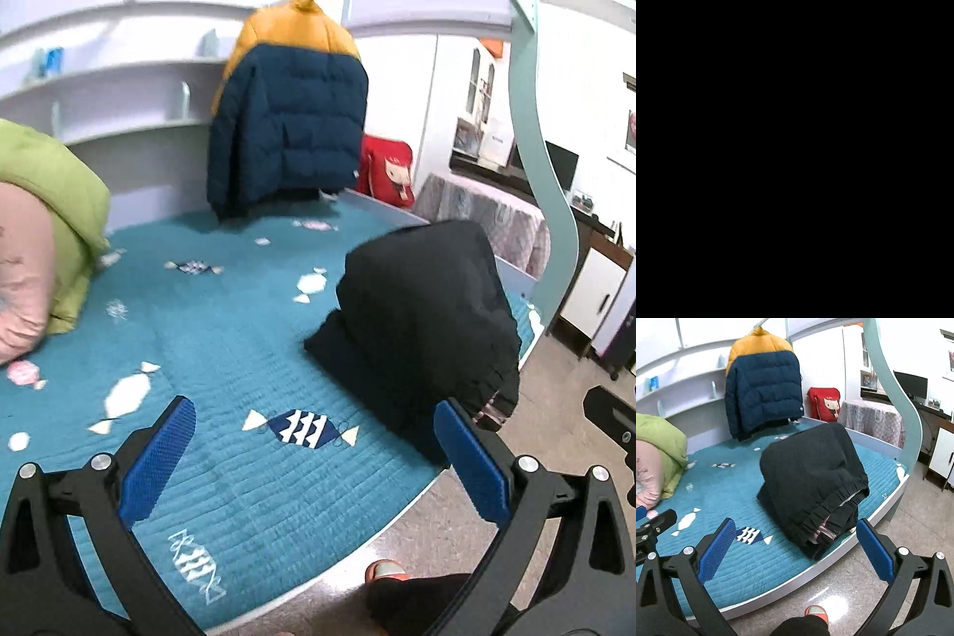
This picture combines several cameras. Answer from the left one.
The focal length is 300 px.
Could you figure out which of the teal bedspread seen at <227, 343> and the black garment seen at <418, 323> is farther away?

The teal bedspread, by depth.

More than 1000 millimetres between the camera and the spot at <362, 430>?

No.

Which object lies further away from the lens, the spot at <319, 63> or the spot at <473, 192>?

I'd go with the spot at <473, 192>.

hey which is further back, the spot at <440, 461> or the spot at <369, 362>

The spot at <369, 362> is the more distant one.

